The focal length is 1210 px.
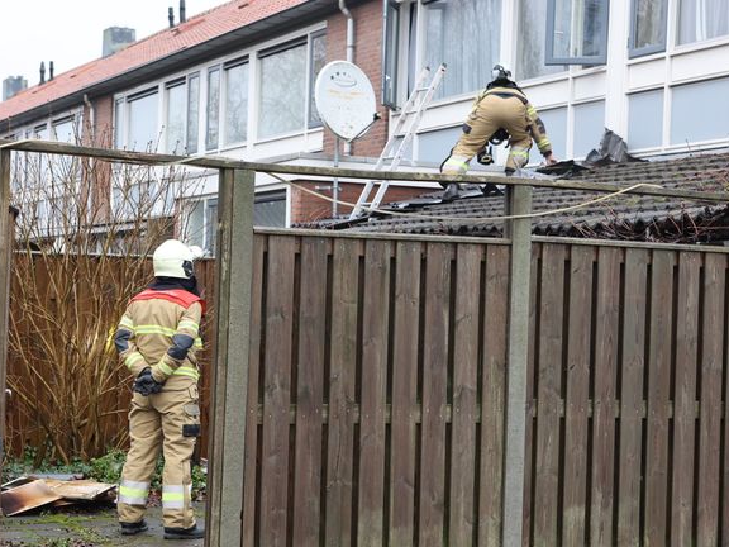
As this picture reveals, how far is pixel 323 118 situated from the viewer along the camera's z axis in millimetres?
12613

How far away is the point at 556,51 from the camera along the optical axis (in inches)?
529

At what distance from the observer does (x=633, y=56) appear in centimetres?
1285

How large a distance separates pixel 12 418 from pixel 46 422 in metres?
0.29

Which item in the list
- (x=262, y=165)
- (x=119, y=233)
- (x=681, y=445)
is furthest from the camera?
(x=119, y=233)

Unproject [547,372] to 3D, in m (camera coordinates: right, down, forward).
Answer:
(0.99, 0.54, 6.57)

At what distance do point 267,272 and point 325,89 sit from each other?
7.04 meters

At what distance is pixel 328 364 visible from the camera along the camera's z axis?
19.9ft

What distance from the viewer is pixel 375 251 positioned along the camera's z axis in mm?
6153

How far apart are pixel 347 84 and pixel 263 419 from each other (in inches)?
294

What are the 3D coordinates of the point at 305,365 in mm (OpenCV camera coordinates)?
(-292, 455, 6013)

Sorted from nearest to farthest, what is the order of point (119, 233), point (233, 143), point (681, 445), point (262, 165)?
point (262, 165)
point (681, 445)
point (119, 233)
point (233, 143)

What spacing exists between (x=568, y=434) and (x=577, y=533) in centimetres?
54

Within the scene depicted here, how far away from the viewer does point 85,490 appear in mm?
8307

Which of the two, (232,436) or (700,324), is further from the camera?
(700,324)

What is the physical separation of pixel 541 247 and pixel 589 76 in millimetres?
7298

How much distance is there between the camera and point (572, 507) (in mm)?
6638

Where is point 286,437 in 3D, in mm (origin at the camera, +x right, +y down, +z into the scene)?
(-383, 806, 5965)

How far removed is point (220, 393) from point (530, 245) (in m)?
1.87

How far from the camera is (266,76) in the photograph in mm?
19311

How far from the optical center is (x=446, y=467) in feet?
20.8

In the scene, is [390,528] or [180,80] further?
[180,80]
